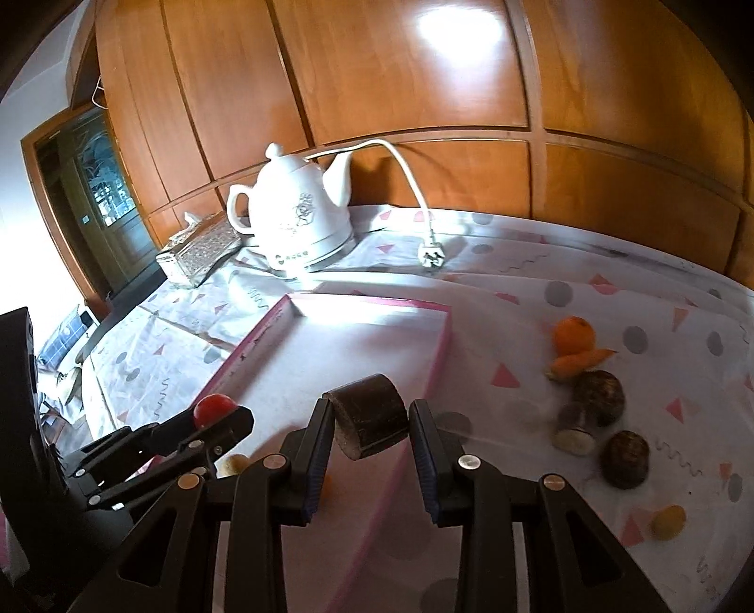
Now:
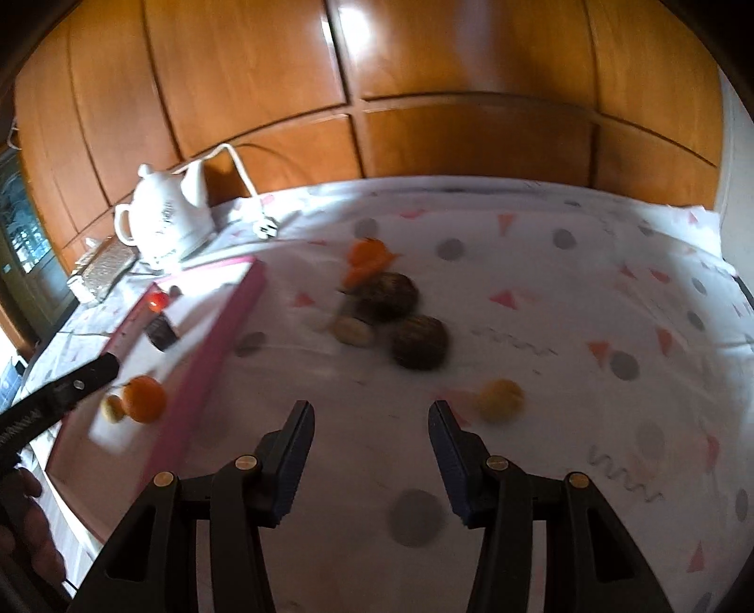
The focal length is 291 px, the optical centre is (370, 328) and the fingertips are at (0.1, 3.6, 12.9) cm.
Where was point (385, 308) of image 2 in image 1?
[601, 416]
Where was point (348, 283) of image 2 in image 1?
[557, 370]
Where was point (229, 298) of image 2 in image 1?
[434, 365]
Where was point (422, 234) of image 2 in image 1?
[613, 316]
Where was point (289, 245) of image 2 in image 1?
[468, 291]
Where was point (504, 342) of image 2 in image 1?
[674, 459]
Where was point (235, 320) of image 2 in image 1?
[430, 392]
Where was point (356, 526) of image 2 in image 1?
out of view
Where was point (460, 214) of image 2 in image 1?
[645, 300]
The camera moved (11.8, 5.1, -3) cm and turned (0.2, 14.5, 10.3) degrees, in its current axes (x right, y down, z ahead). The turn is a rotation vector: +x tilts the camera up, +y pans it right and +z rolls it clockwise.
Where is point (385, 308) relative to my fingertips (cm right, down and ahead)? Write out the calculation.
Same point in image 1: (601, 416)
Lens distortion: too large to triangulate
Depth by eye ≈ 21.9 cm
Right of the camera = (x - centre x) * depth / focal length = (385 - 370) * 21.9 / 291 = 1.1 cm
Down from the camera = (y - centre y) * depth / focal length = (308 - 328) * 21.9 / 291 = -1.5 cm
Offset = (right, down, depth) - fingertips = (1.1, -1.5, 21.9) - (0.1, 3.6, 12.9) = (1.0, -5.1, 9.0) cm
Between the fingers? no
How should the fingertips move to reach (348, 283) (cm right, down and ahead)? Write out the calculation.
Same point in image 1: (557, 370)
Lens distortion: too large to triangulate
Depth by eye ≈ 24.9 cm
Right of the camera = (x - centre x) * depth / focal length = (348 - 370) * 24.9 / 291 = -1.9 cm
Down from the camera = (y - centre y) * depth / focal length = (283 - 328) * 24.9 / 291 = -3.9 cm
Offset = (right, down, depth) - fingertips = (-1.9, -3.9, 24.9) - (0.1, 3.6, 12.9) = (-2.0, -7.5, 12.0) cm
Between the fingers? no
